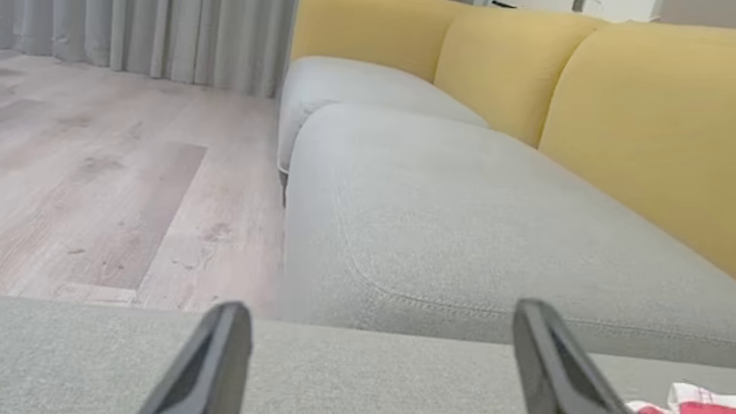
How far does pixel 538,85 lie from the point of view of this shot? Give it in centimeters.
Around 176.3 cm.

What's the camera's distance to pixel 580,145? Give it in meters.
Around 1.501 m.

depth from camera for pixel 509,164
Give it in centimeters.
Around 118.4 cm.

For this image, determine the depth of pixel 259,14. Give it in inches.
Around 140.4 in.

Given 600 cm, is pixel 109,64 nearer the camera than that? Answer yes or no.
Yes.

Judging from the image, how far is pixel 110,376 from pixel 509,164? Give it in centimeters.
Around 94.4 cm.

